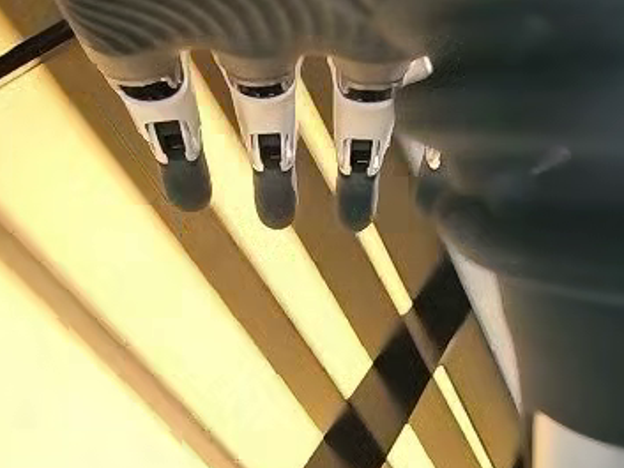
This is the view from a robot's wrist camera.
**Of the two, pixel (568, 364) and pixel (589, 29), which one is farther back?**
pixel (568, 364)

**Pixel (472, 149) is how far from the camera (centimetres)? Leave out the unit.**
6.7

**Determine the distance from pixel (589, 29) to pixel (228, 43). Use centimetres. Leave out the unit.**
4.6

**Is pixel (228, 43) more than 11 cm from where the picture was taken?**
No.

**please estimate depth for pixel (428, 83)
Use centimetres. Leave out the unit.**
6.5

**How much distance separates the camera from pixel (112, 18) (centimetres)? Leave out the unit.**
8.1

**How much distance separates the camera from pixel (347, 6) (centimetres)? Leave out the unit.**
6.9

